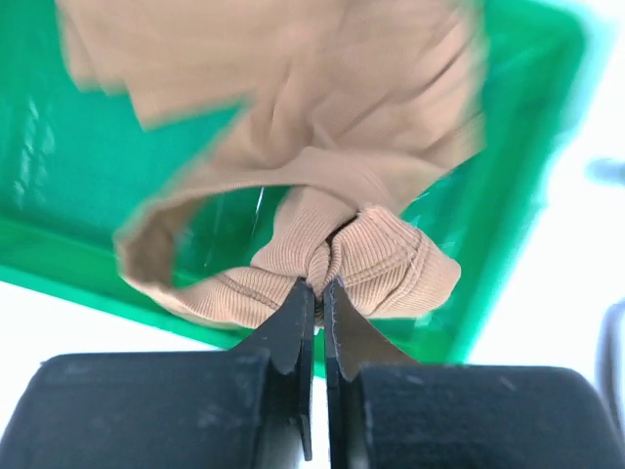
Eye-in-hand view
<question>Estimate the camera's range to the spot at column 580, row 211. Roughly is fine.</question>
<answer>Looking through the camera, the spot at column 580, row 211 is about 11 inches away.</answer>
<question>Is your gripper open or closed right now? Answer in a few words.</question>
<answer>Closed, or nearly closed</answer>
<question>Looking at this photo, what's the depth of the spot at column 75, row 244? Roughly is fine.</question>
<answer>The photo places the spot at column 75, row 244 at a depth of 12 inches.</answer>
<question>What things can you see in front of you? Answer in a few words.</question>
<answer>Beige cloth, green tray, black gripper fingers, white surface</answer>
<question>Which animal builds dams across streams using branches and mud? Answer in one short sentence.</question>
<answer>Beavers build dams from branches and mud.</answer>
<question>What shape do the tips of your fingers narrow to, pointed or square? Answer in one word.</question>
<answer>Pointed</answer>
